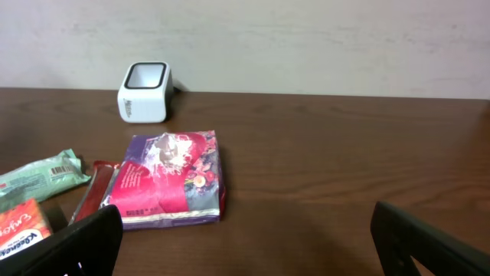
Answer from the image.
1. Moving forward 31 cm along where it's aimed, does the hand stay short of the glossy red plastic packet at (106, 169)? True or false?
false
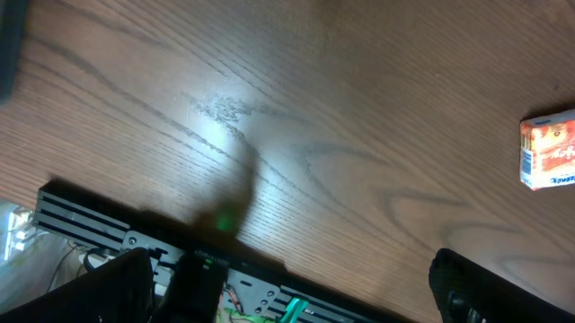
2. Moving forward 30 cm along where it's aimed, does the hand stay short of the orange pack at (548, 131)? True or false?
false
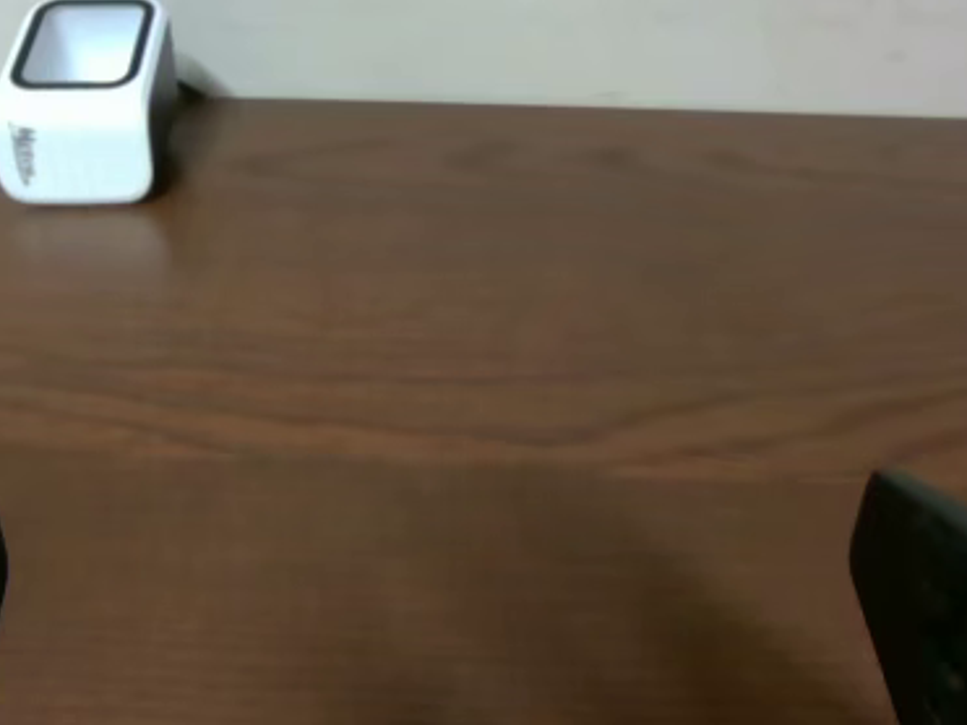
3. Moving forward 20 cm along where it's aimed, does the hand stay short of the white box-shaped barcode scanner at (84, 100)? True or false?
true
